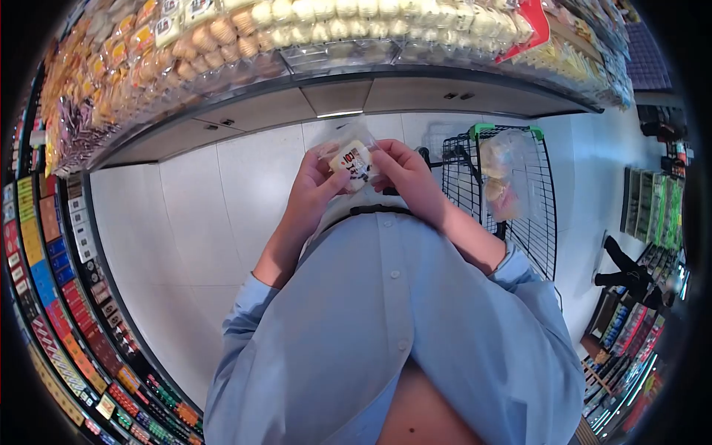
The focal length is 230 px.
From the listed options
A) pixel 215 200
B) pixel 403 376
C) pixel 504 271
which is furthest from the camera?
pixel 215 200

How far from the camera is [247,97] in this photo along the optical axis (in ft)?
2.46

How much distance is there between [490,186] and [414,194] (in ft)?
2.48

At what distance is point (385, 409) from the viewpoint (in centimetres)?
13.1

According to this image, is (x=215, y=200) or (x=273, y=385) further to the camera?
(x=215, y=200)

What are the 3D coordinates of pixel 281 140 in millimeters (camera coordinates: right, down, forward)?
(-438, -476, 1305)

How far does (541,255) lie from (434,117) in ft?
3.25

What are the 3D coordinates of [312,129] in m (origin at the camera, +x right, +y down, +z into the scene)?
(-0.242, -0.531, 1.288)

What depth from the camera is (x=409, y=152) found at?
1.069 feet

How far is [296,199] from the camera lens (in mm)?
323

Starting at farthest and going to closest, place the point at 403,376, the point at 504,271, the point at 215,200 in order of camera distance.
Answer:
the point at 215,200 > the point at 504,271 > the point at 403,376

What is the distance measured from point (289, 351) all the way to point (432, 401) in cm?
14.4

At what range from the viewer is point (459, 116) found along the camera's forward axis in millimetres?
1243

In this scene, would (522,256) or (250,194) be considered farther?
(250,194)

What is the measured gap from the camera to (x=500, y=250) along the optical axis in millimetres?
314

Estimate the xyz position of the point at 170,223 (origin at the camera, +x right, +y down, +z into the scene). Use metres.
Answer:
(-1.410, 0.040, 1.348)

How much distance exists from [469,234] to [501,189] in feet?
2.36

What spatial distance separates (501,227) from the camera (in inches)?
41.49

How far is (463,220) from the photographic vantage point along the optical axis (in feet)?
1.05

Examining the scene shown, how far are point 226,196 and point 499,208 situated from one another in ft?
5.08

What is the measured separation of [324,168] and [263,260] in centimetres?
17.8

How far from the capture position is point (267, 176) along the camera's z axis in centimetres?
135.1
